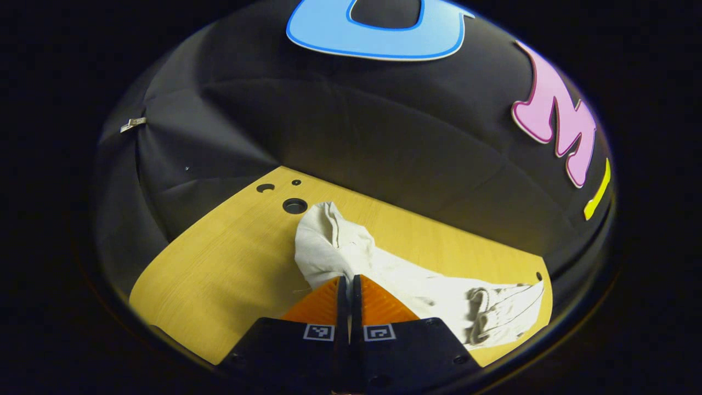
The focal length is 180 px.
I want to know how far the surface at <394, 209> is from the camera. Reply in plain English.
The surface at <394, 209> sits about 43.0 cm away.
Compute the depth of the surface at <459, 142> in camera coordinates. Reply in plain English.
The depth is 23.7 cm.
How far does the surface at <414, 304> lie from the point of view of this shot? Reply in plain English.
Depth: 20.4 cm.
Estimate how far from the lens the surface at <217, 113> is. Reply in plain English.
Maybe 30.9 cm.
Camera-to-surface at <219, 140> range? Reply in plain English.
It's about 36.7 cm away.
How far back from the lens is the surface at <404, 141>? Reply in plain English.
It's roughly 27.7 cm from the lens.
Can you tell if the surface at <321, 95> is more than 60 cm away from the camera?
no
